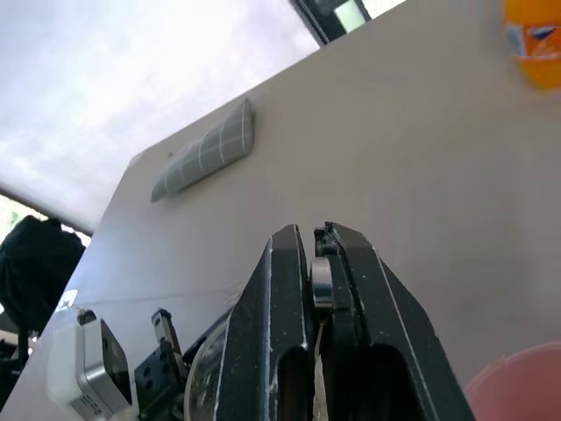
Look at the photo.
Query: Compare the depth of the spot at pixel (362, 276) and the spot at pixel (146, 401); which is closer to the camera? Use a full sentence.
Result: Of the two, the spot at pixel (362, 276) and the spot at pixel (146, 401), the one nearest the camera is the spot at pixel (362, 276).
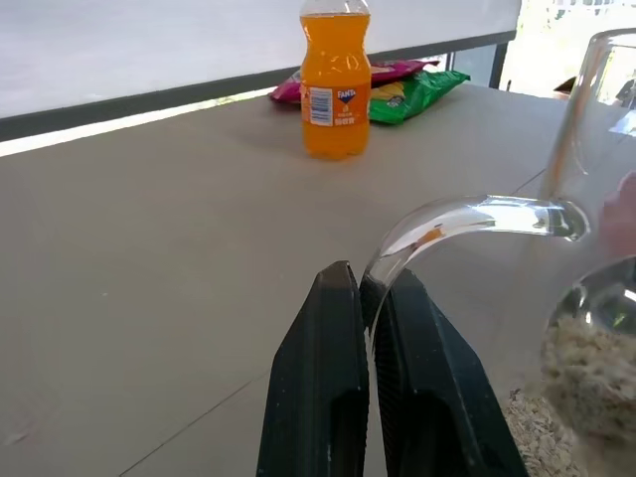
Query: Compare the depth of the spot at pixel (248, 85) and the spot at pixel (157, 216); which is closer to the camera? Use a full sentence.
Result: Of the two, the spot at pixel (248, 85) and the spot at pixel (157, 216), the one nearest the camera is the spot at pixel (157, 216).
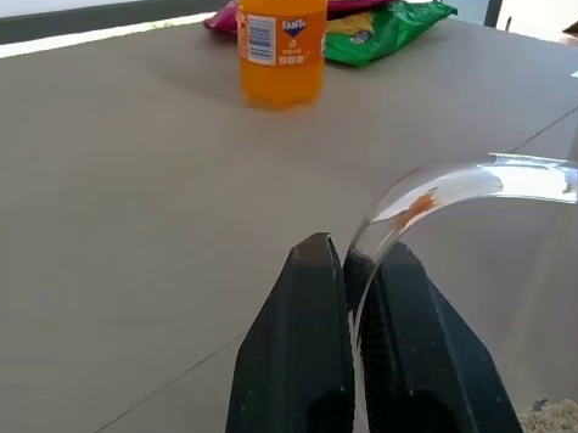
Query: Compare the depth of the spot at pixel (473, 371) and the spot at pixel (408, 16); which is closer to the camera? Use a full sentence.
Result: Of the two, the spot at pixel (473, 371) and the spot at pixel (408, 16), the one nearest the camera is the spot at pixel (473, 371).
